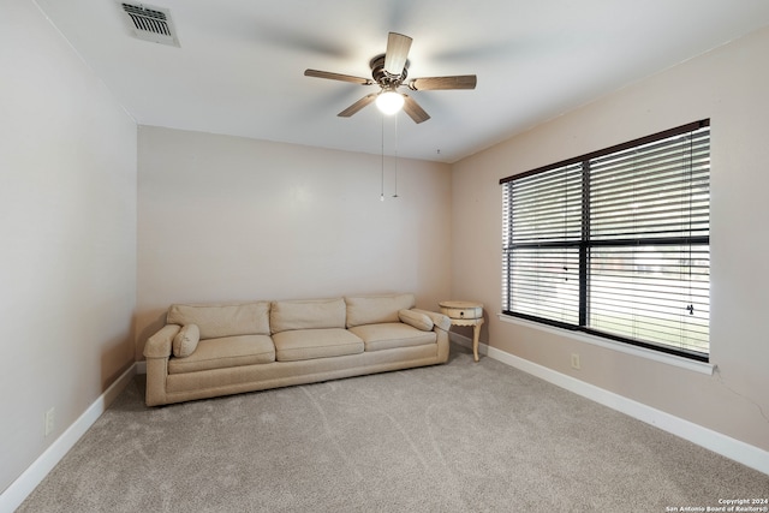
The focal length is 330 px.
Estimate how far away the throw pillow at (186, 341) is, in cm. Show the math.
Edge pixels: (186, 324), (186, 357)
Real span ≈ 27.6 cm
Span in pixels = 357 − 324 = 33 px
Distance = focal length × real span ÷ span in pixels = 330 × 27.6 ÷ 33 = 276.0 cm
